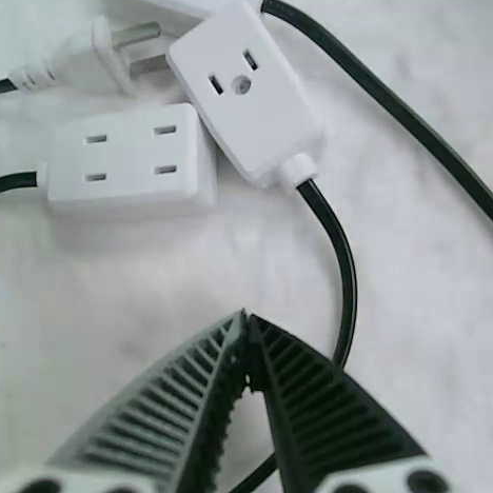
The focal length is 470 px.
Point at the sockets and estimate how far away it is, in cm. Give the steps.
Position in the image: (134, 158)
Edges: (48, 159), (214, 154)
Span in the image = sqrt((214 - 48)^2 + (159 - 154)^2) = 166 px
Physical span ≈ 5.0 cm
Distance from the camera = focal length * physical span / span in the image = 470 * 5.0 / 166 = 14.2 cm
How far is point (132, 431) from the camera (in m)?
0.084
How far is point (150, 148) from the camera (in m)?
0.136
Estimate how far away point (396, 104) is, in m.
0.146
